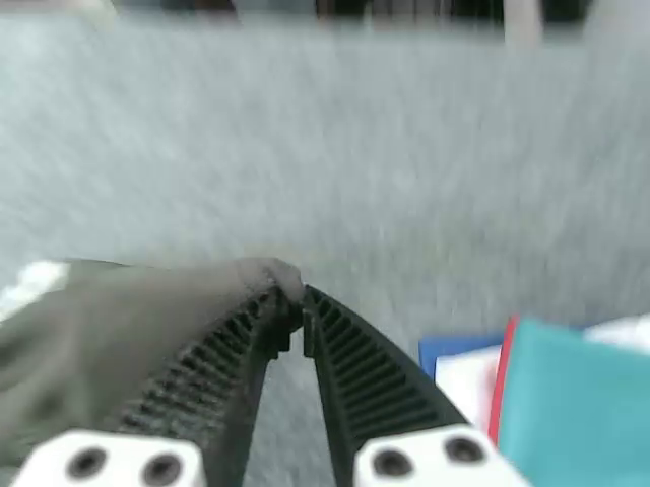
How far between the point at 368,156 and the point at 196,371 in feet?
0.890

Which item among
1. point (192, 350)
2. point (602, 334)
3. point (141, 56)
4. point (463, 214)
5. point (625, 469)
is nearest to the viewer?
point (192, 350)

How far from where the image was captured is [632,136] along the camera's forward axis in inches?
13.37

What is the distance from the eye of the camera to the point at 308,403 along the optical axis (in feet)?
0.956

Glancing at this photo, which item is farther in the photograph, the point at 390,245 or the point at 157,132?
the point at 157,132

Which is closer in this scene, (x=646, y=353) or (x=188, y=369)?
(x=188, y=369)

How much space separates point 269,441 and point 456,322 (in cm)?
14.1

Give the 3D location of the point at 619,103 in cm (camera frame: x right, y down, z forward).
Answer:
(22.6, -10.1, 34.8)

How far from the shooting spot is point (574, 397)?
230 mm

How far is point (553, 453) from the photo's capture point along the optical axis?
225 millimetres

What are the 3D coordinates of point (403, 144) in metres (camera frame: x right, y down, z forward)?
(0.064, -0.071, 0.347)

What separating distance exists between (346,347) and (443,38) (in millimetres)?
339

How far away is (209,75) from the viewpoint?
37.6 cm

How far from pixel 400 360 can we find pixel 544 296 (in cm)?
24.2

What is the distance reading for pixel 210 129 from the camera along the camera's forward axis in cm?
36.1

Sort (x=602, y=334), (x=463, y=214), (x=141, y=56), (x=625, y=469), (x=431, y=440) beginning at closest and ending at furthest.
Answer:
(x=431, y=440) → (x=625, y=469) → (x=602, y=334) → (x=463, y=214) → (x=141, y=56)

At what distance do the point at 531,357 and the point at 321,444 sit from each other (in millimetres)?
134

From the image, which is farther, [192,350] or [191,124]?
[191,124]

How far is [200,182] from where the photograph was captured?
0.347 m

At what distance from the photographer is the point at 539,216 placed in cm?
32.3

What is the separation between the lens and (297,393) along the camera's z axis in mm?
294

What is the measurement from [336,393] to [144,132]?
1.061 feet

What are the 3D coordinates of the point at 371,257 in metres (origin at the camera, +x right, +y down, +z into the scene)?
(0.037, 0.013, 0.320)
